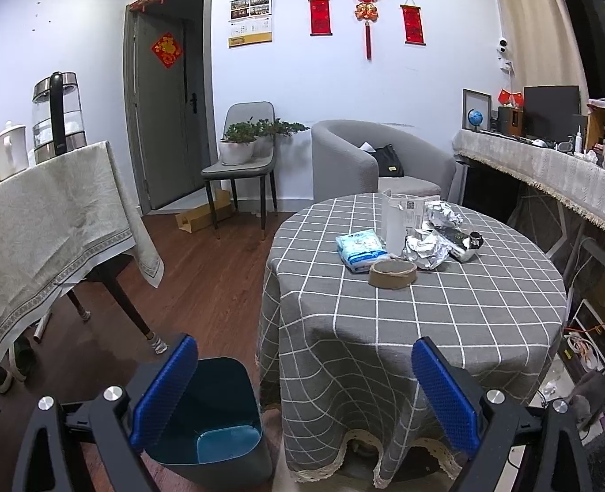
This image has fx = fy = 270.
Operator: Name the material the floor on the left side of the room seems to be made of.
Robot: wood
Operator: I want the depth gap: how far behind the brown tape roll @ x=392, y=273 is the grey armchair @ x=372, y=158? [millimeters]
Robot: About 764 millimeters
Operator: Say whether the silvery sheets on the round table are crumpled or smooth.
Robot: crumpled
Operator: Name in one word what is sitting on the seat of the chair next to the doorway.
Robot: plant
